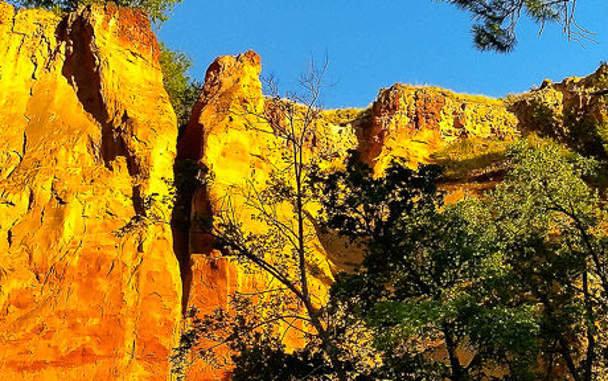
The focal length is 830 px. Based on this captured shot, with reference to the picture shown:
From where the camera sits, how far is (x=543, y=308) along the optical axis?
50.9 ft

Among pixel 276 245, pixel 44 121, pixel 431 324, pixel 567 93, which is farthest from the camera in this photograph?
pixel 567 93

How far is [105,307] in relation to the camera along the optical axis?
20448mm

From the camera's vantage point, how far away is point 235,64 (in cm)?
2748

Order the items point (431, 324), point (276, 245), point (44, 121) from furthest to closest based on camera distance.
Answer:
point (44, 121), point (276, 245), point (431, 324)

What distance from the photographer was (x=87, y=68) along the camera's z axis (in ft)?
86.5

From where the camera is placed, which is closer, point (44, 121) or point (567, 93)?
point (44, 121)

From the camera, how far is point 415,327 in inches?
530

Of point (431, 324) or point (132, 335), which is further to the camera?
point (132, 335)

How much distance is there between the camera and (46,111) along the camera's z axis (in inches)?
987

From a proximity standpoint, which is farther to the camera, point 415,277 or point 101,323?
point 101,323

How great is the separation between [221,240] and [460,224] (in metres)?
4.53

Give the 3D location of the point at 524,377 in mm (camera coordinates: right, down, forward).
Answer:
(3637, 3121, 14105)

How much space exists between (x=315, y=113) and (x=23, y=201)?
933 cm

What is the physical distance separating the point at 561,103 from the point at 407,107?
626 centimetres

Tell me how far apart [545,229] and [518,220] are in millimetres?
524

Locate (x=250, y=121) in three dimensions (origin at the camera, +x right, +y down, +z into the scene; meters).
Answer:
(-1.64, -2.11, 25.28)

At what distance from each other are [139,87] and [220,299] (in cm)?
834

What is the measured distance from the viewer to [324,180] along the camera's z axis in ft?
52.4

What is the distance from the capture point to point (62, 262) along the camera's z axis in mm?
20943

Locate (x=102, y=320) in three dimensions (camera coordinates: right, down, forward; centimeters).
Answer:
(-505, 326, 2021)

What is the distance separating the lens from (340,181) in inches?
644

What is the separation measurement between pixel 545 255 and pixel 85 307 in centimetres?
1116
